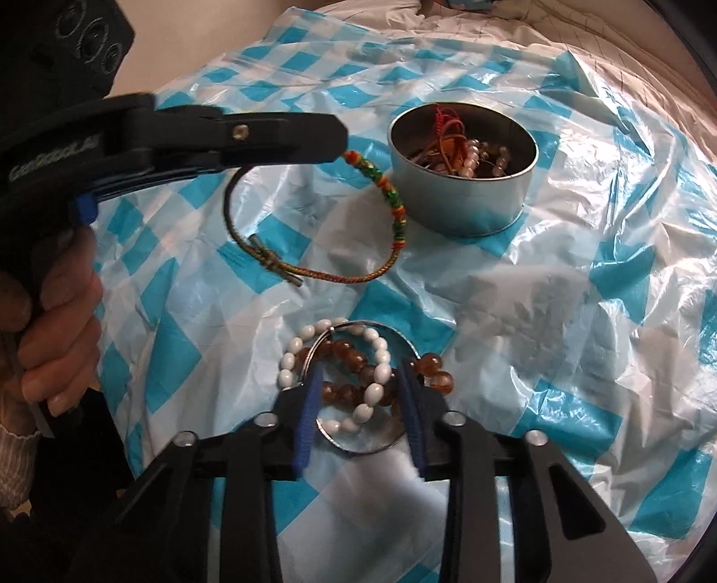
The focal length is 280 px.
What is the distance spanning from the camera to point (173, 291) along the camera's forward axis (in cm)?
16.3

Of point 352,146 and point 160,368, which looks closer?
point 160,368

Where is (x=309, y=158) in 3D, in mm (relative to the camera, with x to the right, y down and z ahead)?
(-17, -48, 84)

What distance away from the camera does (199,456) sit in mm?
62

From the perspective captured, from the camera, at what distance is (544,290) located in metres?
0.11

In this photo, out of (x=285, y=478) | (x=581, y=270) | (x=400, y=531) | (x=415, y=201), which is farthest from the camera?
(x=415, y=201)

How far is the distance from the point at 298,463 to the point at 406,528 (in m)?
0.07

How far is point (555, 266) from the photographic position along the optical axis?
118mm

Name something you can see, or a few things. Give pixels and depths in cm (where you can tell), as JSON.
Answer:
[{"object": "braided multicoloured cord bracelet", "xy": [401, 217]}, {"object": "brown bead bracelet", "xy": [353, 356]}, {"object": "silver bangle", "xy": [358, 443]}, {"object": "tin", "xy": [466, 202], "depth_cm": 13.8}, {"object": "white bead bracelet", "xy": [374, 393]}]

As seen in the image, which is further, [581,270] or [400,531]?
[581,270]

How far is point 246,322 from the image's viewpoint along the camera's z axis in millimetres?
158

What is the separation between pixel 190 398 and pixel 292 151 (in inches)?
5.70

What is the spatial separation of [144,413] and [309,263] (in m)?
0.16

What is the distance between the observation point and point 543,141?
0.17 metres

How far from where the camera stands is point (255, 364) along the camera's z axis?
0.14 meters

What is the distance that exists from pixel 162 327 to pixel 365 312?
0.461 feet

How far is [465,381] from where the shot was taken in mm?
122

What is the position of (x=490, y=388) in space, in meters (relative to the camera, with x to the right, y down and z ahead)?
(0.062, 0.041, 0.115)
